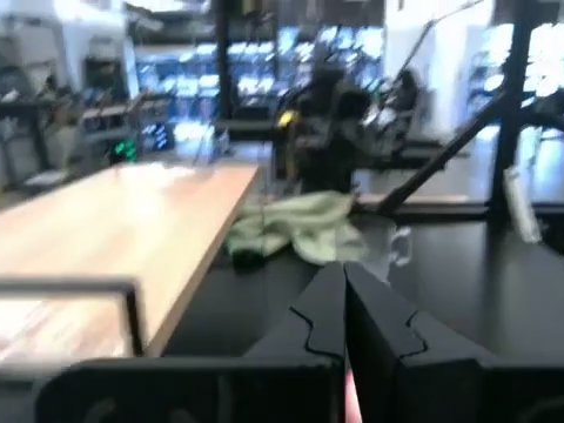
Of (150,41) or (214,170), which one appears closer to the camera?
(214,170)

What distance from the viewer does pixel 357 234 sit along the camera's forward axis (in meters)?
0.636

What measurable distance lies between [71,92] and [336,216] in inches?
198.64

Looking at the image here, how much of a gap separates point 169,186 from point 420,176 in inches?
19.54

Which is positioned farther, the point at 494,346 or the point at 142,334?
the point at 494,346

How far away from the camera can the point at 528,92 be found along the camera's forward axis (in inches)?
24.91

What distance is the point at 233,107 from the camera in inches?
50.24

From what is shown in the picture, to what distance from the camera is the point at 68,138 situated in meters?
4.682

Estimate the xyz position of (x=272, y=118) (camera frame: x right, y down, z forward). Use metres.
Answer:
(-0.030, -0.294, 1.206)

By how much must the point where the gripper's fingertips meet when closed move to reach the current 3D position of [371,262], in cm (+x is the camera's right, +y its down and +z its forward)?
(9.2, 4.2, 34.8)

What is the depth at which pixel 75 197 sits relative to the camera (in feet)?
1.252

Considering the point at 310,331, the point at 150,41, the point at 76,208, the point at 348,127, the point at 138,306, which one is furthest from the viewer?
the point at 150,41

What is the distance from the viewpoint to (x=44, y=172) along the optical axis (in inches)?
178.14

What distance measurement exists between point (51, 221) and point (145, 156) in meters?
5.215

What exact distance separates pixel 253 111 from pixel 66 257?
104.9cm

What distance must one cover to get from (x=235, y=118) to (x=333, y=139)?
2.573 feet

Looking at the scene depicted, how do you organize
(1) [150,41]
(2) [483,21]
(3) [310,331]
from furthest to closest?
(1) [150,41] > (2) [483,21] > (3) [310,331]

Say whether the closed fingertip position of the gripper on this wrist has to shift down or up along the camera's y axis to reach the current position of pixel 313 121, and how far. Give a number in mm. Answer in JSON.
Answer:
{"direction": "up", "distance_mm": 156}

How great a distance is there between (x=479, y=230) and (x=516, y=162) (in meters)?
0.155

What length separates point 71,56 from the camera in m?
4.725

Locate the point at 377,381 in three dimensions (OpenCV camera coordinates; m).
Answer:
(0.018, 0.032, 0.070)

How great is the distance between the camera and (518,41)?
0.613 m

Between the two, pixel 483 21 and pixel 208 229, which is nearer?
pixel 208 229

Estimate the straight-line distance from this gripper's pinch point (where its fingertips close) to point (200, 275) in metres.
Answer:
0.147

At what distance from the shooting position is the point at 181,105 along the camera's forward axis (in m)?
5.147

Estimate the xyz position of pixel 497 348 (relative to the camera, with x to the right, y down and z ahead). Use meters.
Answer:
(0.215, 0.136, 0.360)

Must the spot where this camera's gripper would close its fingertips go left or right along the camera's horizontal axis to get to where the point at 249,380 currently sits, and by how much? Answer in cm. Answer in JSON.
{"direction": "left", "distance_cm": 2.1}
